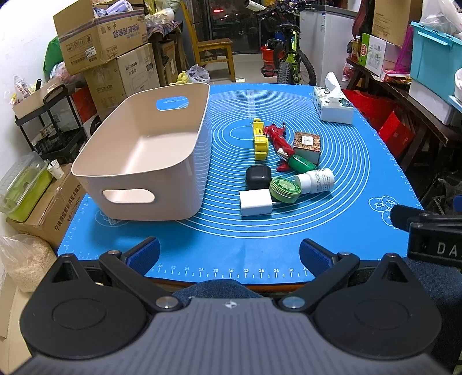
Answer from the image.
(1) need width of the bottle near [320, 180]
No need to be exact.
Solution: 4 centimetres
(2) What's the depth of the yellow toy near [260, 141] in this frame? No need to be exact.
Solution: 38 centimetres
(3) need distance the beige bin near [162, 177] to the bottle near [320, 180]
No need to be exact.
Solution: 23 centimetres
